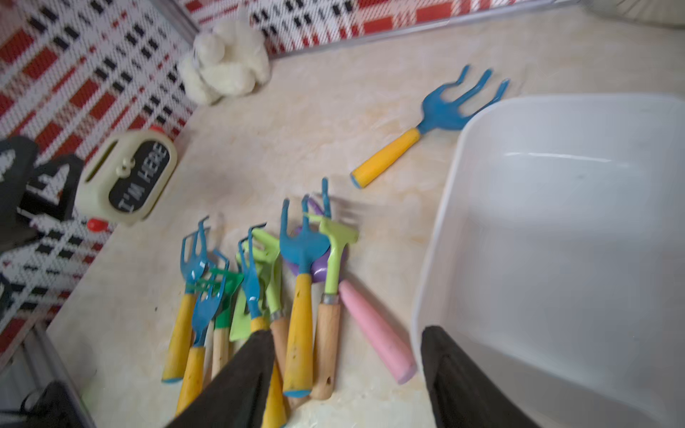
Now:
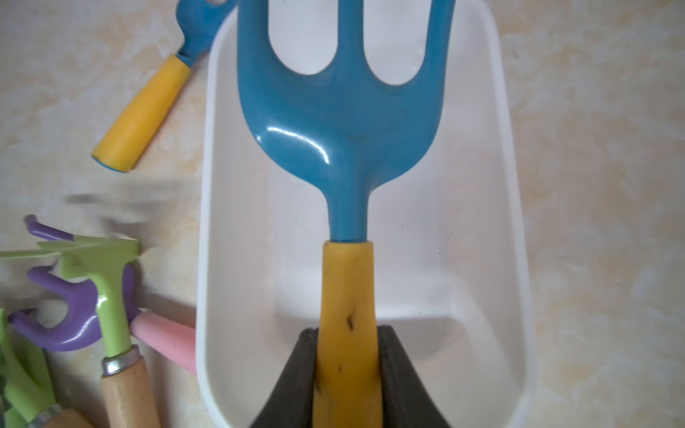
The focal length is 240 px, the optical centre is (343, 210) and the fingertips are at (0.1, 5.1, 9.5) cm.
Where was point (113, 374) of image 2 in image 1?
[326, 304]
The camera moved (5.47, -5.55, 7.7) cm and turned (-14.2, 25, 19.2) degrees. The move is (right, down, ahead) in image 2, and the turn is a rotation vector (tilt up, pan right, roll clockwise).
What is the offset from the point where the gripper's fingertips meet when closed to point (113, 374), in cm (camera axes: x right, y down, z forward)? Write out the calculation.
In image 1: (326, 304)
Lens distortion: small
With the camera's turn undone = (326, 304) rotated by (14.2, -25, -19.2) degrees = (242, 265)
Disparity in x = 242 - 113 = 129 px
Pixels from centre = 242 - 343 = -101 px
Depth = (focal length × move right - pixels from centre × move ahead) / disparity = (240 × 5.47 - (-101) × 7.7) / 129 = (1312.8 - (-777.7)) / 129 = 2090.5 / 129 = 16.2 cm
Right of the camera ≈ -15.6 cm
Down from the camera ≈ 10.3 cm
Offset = (right, down, depth) - fingertips = (-15.6, 10.3, 16.2) - (0.1, 5.1, 9.5) = (-15.7, 5.2, 6.7) cm
Between the fingers? no
